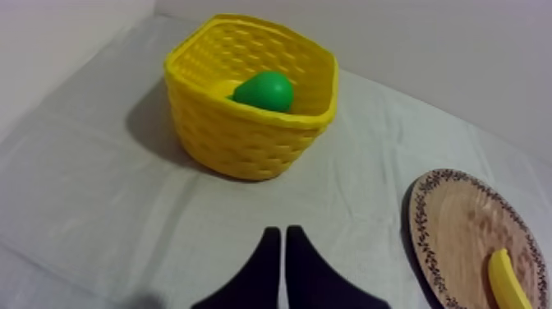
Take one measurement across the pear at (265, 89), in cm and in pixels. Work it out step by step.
True size ≈ 7.2 cm
Opposite edges: (243, 83), (293, 97)
Apparent size = sqrt((293 - 243)^2 + (97 - 83)^2) = 52 px
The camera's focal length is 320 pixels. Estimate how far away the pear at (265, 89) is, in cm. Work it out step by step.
Depth = focal length * true size / apparent size = 320 * 7.2 / 52 = 44.3 cm
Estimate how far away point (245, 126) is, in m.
0.302
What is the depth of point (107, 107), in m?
0.412
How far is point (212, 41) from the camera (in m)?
0.428
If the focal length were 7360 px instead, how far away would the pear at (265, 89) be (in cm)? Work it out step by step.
Depth = focal length * true size / apparent size = 7360 * 7.2 / 52 = 1019.1 cm
